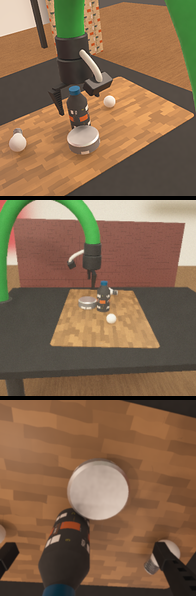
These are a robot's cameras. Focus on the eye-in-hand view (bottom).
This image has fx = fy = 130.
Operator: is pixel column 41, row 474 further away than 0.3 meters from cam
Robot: Nope.
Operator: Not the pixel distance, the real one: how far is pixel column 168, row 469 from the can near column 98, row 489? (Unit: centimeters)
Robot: 11.4 centimeters.
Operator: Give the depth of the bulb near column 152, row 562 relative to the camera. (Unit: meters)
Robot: 0.242 meters.
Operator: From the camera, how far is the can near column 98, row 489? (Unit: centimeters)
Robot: 16.6 centimeters.
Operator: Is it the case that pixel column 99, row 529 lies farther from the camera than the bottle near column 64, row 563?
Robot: Yep.
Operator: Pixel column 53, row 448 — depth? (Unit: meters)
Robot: 0.176 meters.
